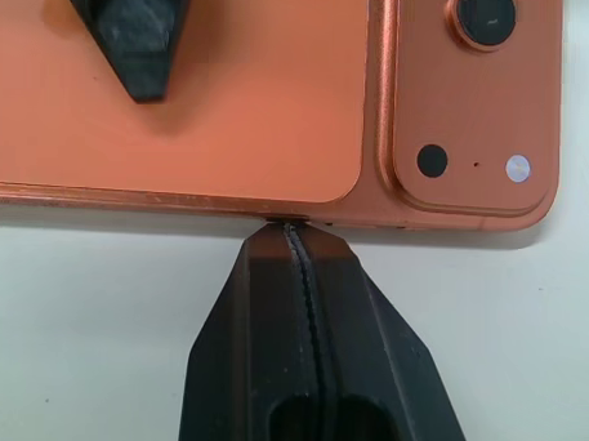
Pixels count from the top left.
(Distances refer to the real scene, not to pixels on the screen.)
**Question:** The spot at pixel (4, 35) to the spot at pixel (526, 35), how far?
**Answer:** 0.104 m

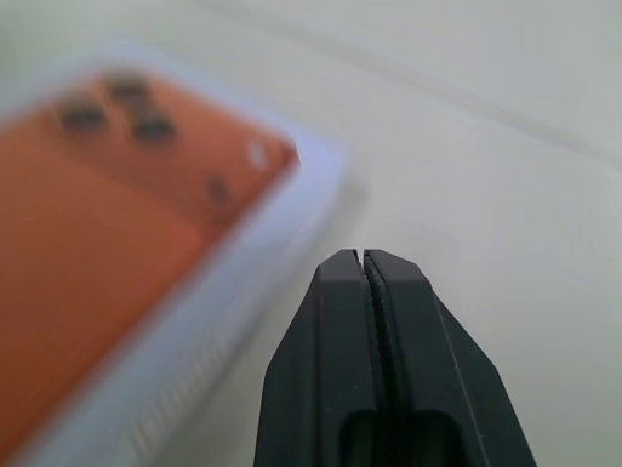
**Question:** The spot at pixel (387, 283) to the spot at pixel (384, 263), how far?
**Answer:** 0.008 m

